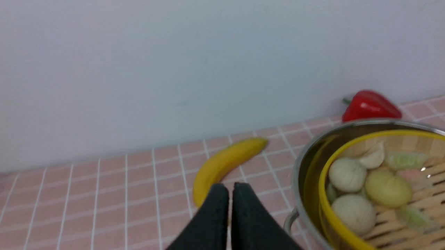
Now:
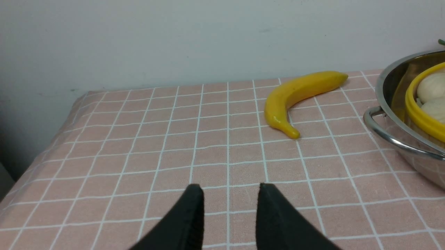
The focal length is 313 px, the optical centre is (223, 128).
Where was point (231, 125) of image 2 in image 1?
[160, 211]
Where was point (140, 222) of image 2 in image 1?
out of view
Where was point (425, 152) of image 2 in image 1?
out of view
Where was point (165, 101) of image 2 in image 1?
[87, 183]
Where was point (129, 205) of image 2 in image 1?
out of view
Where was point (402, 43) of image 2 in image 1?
[314, 97]
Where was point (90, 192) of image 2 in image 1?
out of view
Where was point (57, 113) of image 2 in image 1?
out of view
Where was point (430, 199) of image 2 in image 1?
out of view
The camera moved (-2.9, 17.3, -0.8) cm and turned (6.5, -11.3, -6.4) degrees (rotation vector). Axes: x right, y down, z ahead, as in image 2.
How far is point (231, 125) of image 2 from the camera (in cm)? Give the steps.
In image 1: (160, 211)
Lens distortion: small
Corrected for the turn = (160, 211) rotated by (-6.5, 11.3, 6.4) degrees = (210, 244)
Parallax in y = 244 - 125 = 119 px
Pixels from centre = 244 - 128 = 116 px
Depth = (focal length · move down - pixels from centre · move ahead) / parallax = (313 · 17.3 - 116 · (-0.8)) / 119 = (5414.9 - (-92.8)) / 119 = 5507.7 / 119 = 46.3 cm
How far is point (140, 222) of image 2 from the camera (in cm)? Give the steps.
In image 1: out of view, so can't triangulate
Estimated depth ≈ 33.1 cm
